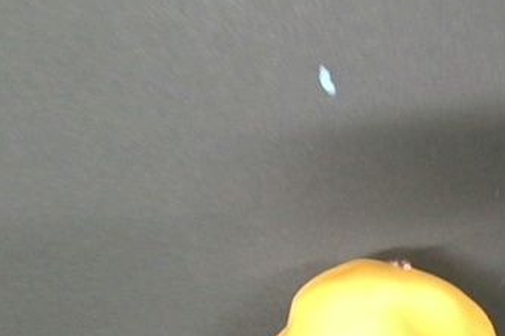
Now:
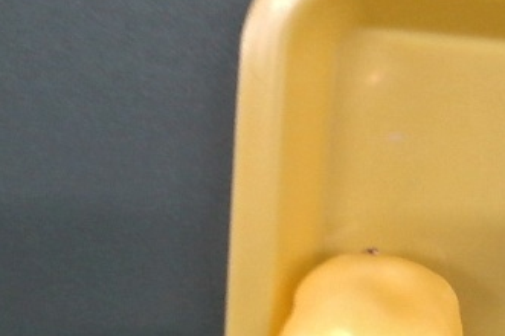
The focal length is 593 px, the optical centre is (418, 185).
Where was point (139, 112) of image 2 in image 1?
out of view
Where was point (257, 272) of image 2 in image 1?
out of view
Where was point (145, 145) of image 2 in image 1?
out of view
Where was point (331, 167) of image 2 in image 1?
out of view
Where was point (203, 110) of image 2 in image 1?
out of view
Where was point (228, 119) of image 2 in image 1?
out of view
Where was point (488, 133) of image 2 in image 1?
out of view
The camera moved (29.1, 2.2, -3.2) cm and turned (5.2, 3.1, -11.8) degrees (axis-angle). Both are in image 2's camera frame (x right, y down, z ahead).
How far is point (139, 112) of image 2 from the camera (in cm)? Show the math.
Same point in image 1: out of view, so can't triangulate
Estimated depth ≈ 20.6 cm
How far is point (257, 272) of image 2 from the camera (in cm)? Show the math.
Same point in image 1: out of view, so can't triangulate
Estimated depth ≈ 18.6 cm
